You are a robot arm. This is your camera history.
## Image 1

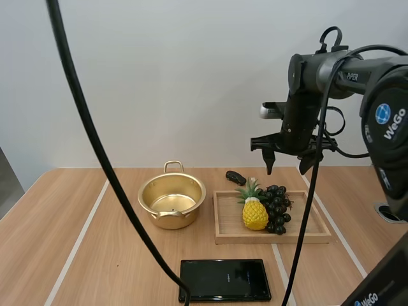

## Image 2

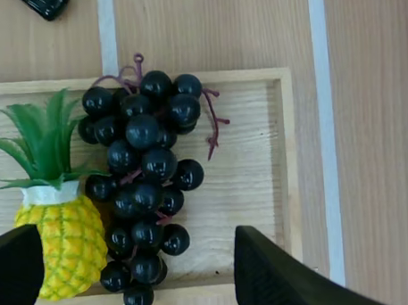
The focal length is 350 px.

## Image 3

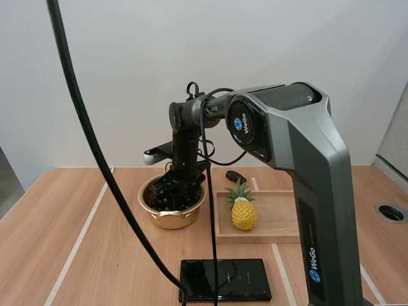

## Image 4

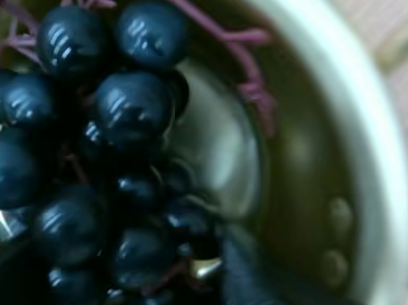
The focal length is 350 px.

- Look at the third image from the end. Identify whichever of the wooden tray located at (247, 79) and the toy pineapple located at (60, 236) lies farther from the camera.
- the wooden tray
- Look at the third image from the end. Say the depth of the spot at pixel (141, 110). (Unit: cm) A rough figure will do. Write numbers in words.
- twenty-one centimetres
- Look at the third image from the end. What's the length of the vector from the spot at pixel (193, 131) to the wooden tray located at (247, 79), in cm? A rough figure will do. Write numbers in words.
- five centimetres
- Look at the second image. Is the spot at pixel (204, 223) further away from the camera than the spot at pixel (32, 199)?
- yep
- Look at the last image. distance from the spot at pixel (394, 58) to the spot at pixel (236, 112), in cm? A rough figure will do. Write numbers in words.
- seven centimetres
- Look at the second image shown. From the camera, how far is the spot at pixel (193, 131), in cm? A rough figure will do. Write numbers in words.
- twenty-six centimetres
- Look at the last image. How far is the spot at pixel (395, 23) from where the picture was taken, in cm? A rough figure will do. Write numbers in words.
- fourteen centimetres
